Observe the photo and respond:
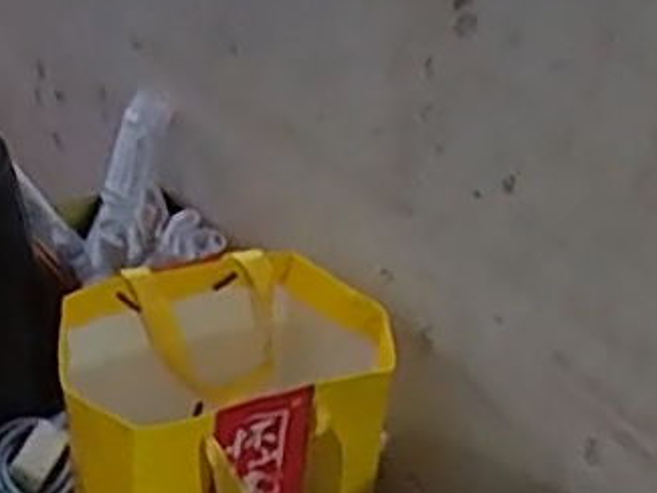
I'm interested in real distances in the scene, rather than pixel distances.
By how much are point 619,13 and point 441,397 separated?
12.10 inches

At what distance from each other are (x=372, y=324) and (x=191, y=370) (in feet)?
0.48

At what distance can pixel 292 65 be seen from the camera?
0.83 m

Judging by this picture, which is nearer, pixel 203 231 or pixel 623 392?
pixel 623 392

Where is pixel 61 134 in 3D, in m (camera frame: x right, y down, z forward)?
(-0.268, -0.113, 1.176)

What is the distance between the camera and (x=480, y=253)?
0.74m

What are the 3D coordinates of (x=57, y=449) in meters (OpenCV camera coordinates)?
(-0.200, 0.151, 0.867)

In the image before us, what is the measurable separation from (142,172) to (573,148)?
0.43 metres

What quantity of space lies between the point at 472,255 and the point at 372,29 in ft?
0.51

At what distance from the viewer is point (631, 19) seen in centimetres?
60.3

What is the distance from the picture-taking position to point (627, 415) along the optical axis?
679mm

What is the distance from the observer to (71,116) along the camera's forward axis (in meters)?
1.16

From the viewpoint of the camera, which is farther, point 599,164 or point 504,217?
point 504,217

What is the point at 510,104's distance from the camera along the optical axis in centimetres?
68.0

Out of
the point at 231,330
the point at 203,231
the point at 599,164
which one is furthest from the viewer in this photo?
the point at 203,231

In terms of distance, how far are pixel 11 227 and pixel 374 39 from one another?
29.6 centimetres

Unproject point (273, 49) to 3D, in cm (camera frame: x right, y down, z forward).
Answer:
(-3.9, -14.1, 85.1)

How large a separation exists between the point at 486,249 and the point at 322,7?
19.5 cm

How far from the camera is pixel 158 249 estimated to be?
916mm

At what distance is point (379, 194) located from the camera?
2.623 feet

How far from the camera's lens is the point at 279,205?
87.9 cm

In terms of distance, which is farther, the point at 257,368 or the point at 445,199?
the point at 257,368

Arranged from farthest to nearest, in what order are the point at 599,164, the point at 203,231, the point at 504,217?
the point at 203,231 > the point at 504,217 > the point at 599,164
